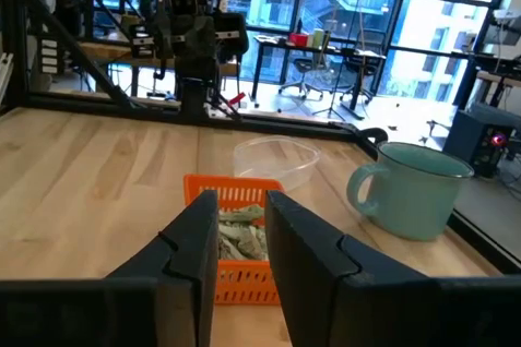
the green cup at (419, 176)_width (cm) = 11.1
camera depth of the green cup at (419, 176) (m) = 0.408
